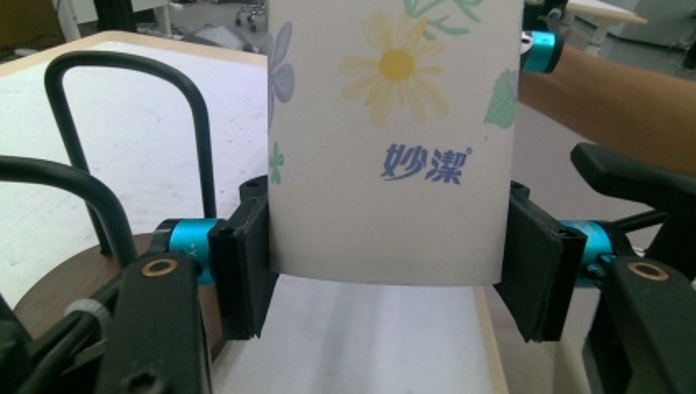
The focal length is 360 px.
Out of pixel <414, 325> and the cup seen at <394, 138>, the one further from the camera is pixel <414, 325>.
